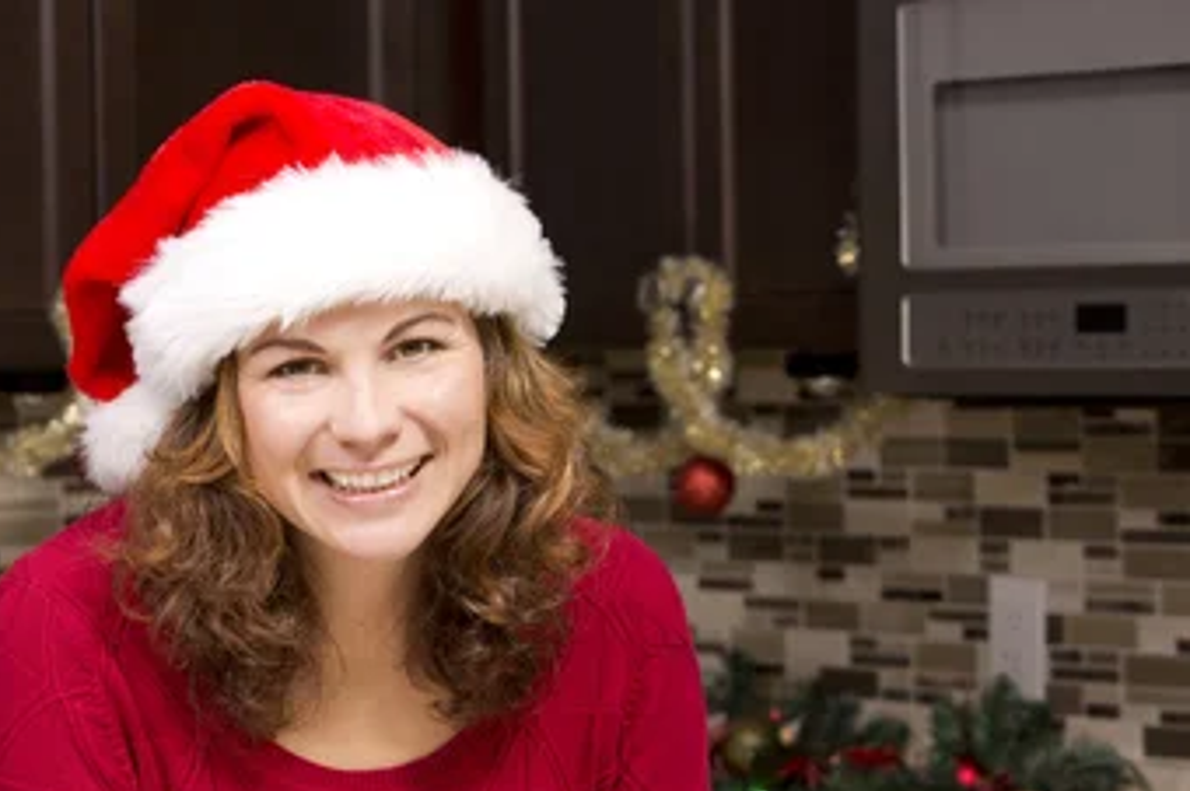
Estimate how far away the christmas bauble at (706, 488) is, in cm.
603.3
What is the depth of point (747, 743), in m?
6.090
